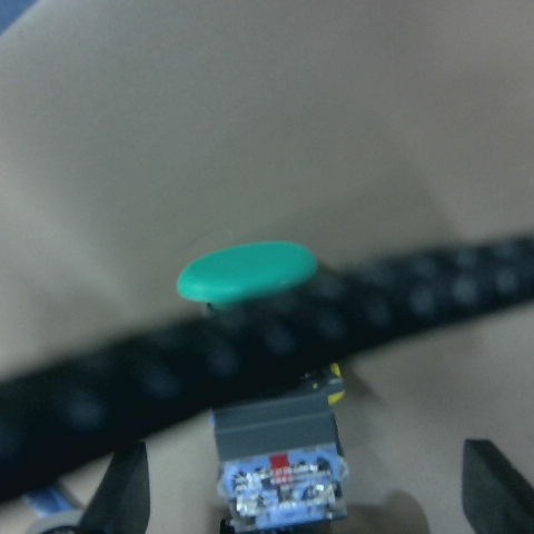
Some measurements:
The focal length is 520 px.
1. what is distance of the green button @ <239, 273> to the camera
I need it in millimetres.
around 146 millimetres
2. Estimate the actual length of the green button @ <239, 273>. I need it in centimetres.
around 4 centimetres
